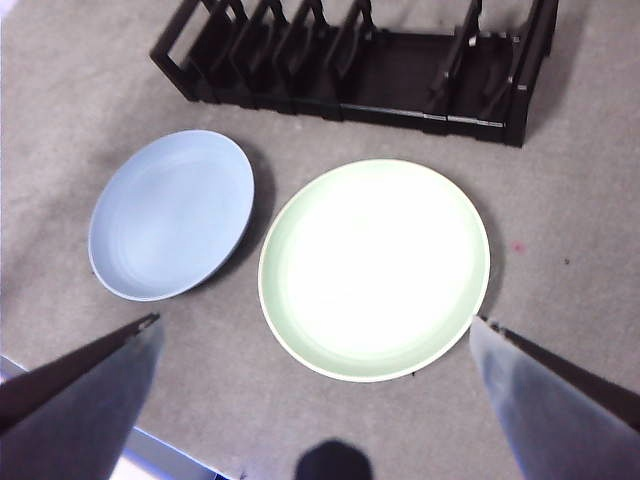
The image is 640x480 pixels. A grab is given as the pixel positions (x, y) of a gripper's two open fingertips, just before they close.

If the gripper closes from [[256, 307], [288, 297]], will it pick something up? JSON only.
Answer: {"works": true}

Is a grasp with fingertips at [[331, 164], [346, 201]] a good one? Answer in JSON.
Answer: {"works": true}

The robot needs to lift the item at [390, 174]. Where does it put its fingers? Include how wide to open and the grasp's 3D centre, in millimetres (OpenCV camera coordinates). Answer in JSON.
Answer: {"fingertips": [[446, 248], [508, 223]], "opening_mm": 53, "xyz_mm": [126, -2, 381]}

